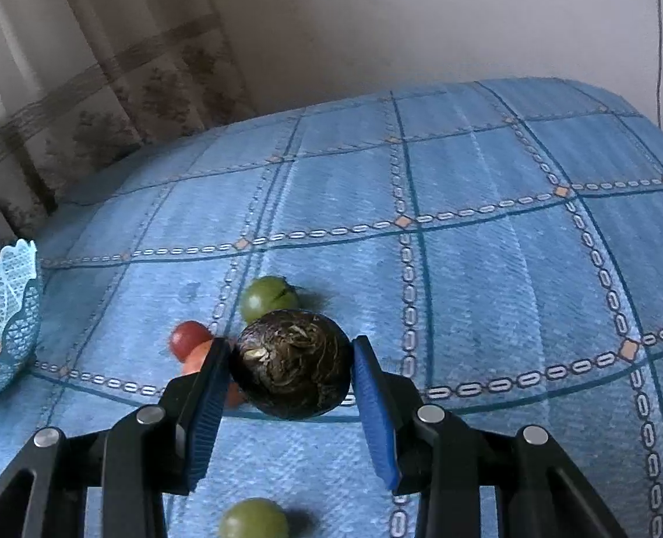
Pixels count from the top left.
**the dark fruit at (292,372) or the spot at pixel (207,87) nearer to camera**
dark fruit at (292,372)

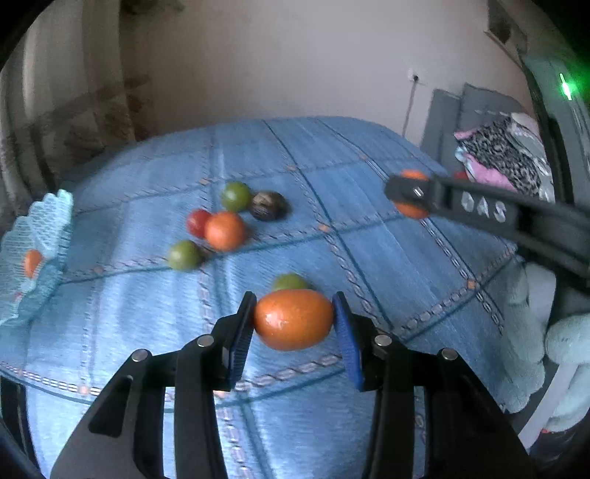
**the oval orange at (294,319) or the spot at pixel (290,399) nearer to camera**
oval orange at (294,319)

